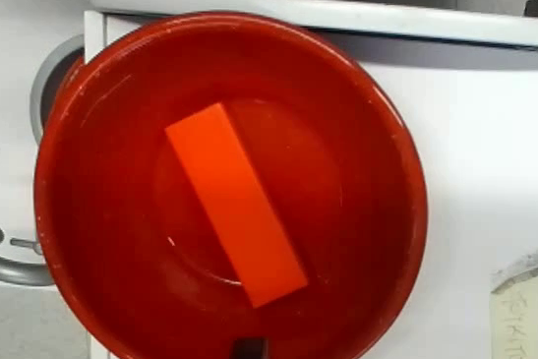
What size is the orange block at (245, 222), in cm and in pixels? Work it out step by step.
Real span ~ 8.9 cm
Edge pixels: (192, 115), (281, 296)
Span in the image = sqrt((281 - 192)**2 + (296 - 115)**2) = 202 px
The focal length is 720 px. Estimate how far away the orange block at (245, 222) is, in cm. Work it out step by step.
Depth = focal length * real span / span in the image = 720 * 8.9 / 202 = 31.7 cm
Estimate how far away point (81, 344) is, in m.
1.30
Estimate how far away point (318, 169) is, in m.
0.33
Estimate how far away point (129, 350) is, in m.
0.31
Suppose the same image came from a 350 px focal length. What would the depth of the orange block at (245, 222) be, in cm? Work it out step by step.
Depth = focal length * real span / span in the image = 350 * 8.9 / 202 = 15.4 cm
